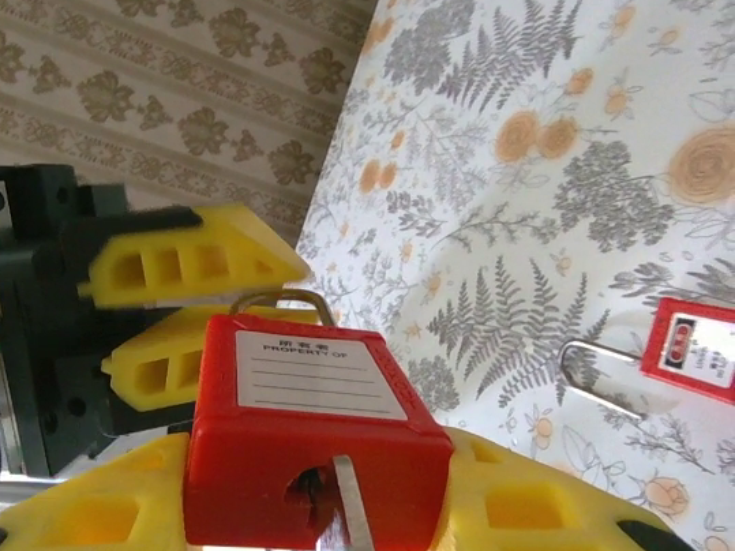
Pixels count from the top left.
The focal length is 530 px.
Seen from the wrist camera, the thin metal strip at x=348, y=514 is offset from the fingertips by 0.4cm to the right.
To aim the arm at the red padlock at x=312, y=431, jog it 0.0cm to the right and 1.9cm up.
